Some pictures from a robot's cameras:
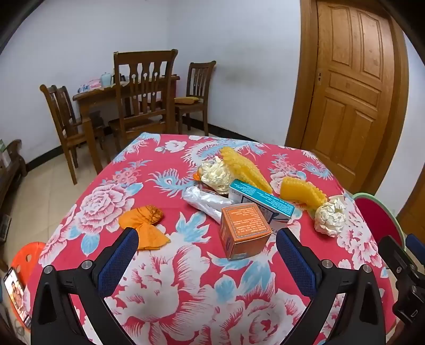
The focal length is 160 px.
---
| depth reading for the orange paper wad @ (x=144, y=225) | 19.1 centimeters |
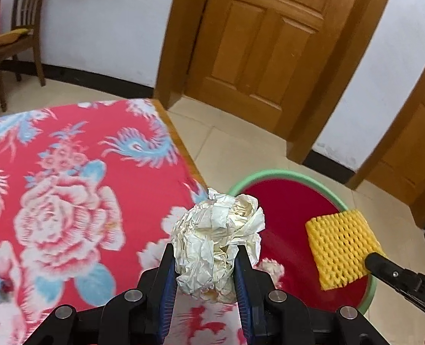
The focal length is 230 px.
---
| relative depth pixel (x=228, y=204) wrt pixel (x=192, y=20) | -102.3 centimeters |
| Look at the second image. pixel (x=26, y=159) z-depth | 21.8 centimeters |
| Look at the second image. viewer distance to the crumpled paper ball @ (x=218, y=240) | 10.9 centimeters |
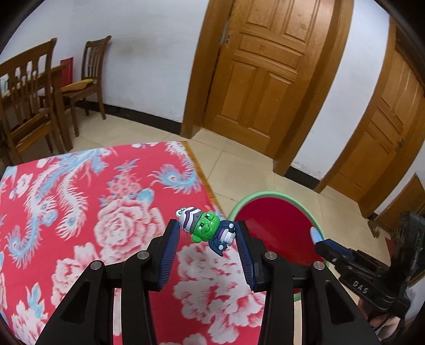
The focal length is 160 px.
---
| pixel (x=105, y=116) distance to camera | 141.2 centimeters |
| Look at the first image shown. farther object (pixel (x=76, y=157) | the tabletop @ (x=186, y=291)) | pixel (x=76, y=157) |
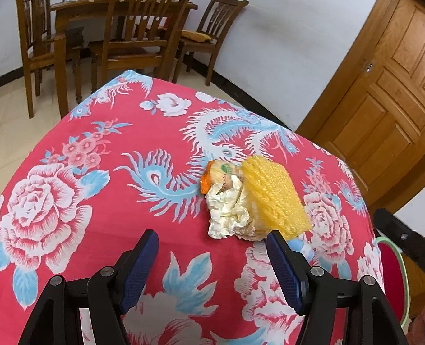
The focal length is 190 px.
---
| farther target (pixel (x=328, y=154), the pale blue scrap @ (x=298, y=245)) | pixel (x=328, y=154) |
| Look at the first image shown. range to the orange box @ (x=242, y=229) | 16.2 centimeters |
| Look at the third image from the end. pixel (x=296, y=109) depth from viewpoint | 140.4 centimeters |
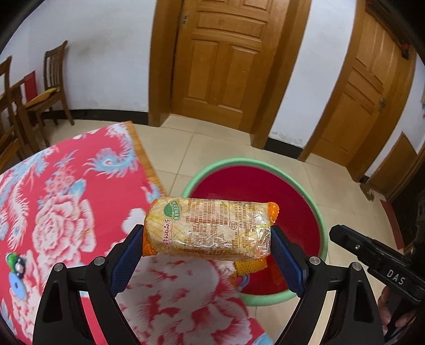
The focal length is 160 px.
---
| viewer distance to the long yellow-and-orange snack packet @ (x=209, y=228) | 10.3 centimeters |
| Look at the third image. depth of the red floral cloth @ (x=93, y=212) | 21.4 centimeters |
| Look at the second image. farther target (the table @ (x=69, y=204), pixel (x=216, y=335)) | the table @ (x=69, y=204) |
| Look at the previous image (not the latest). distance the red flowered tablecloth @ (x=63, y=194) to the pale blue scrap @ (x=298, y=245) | 23.8 centimeters |
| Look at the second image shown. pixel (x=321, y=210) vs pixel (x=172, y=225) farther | pixel (x=321, y=210) |
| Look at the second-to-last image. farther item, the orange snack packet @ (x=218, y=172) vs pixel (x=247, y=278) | the orange snack packet @ (x=218, y=172) |
